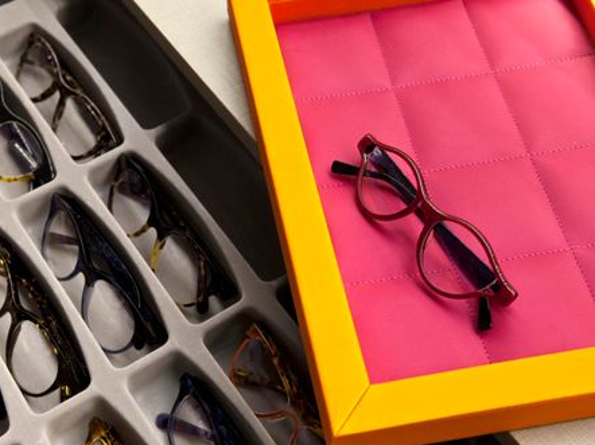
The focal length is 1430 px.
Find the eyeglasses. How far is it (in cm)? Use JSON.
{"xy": [439, 234], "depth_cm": 88.3}
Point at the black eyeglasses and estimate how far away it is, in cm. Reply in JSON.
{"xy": [27, 324], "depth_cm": 101.6}
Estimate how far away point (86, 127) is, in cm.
109.6
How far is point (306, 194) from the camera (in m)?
0.89
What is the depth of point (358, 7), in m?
0.96
